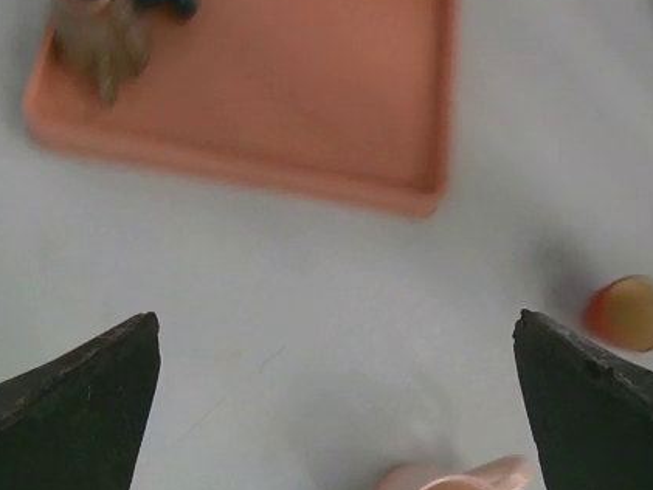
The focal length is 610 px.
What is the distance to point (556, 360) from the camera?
0.120 metres

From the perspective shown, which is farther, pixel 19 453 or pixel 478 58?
pixel 478 58

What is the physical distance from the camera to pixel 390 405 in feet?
1.651

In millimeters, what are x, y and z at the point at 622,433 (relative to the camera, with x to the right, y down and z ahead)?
(45, 29, 90)

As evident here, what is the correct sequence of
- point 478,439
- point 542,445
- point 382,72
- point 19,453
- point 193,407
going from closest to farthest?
point 19,453 → point 542,445 → point 193,407 → point 478,439 → point 382,72

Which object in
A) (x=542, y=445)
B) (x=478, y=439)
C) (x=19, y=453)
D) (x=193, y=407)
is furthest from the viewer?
(x=478, y=439)

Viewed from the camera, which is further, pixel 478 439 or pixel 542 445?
pixel 478 439

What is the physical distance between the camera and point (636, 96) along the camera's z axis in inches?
24.39

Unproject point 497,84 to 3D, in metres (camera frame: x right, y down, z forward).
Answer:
(0.168, -0.157, 0.591)

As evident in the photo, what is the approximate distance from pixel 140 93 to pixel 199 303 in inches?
7.12

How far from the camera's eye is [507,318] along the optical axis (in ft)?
1.769

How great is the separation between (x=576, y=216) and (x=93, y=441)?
21.54 inches

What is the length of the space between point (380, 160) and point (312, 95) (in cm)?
8.4

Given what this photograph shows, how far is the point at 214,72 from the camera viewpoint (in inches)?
20.73

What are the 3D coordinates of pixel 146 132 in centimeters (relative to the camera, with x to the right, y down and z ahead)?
(-14.7, -9.2, 50.2)

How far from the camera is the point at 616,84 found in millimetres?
618

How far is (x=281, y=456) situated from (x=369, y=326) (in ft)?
0.419

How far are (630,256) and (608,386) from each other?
0.542 metres

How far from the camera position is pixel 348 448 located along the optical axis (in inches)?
19.26

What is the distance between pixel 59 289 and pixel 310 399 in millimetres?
216

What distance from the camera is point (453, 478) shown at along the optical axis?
16.21 inches

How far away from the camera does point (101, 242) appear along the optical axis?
49.0 centimetres

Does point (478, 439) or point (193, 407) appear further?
point (478, 439)
